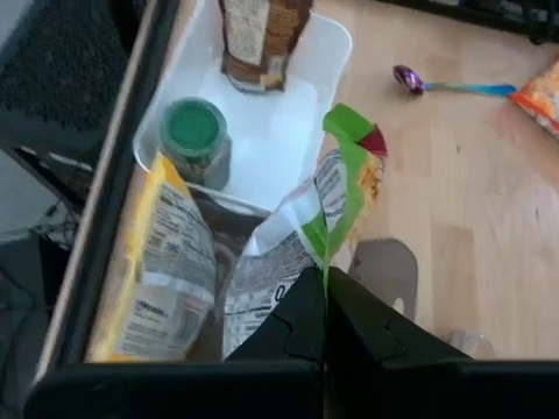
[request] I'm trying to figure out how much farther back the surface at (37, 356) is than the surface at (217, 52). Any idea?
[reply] About 21.3 cm
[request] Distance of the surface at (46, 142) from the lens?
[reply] About 63.6 cm
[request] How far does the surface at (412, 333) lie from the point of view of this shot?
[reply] About 6.5 cm
